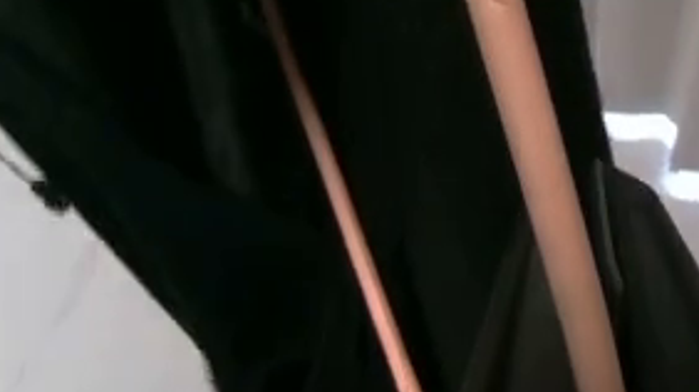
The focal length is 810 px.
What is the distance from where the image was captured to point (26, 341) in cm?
137.0

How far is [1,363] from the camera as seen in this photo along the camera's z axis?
135.6cm

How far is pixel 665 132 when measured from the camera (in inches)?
52.70

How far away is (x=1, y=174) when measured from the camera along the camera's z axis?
5.198 ft

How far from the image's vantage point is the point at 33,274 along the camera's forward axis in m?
1.441

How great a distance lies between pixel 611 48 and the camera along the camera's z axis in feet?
4.342

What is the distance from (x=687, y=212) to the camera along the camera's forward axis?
1256 millimetres
